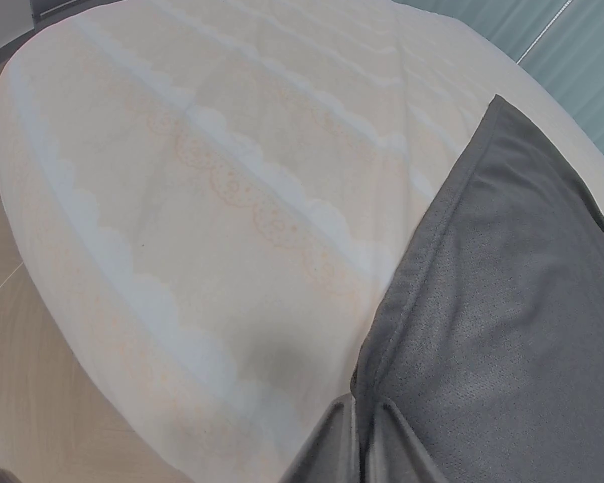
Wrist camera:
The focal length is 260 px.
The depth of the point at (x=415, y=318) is 9.9 cm.
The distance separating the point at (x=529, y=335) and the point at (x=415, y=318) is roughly 7.8 cm.
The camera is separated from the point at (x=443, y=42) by 38.5 cm.
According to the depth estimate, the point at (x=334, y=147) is 14.7 cm from the camera.
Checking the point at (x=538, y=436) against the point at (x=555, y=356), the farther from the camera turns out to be the point at (x=555, y=356).
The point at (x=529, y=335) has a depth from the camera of 10.2 cm.
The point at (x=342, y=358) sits 9.4 cm from the camera.
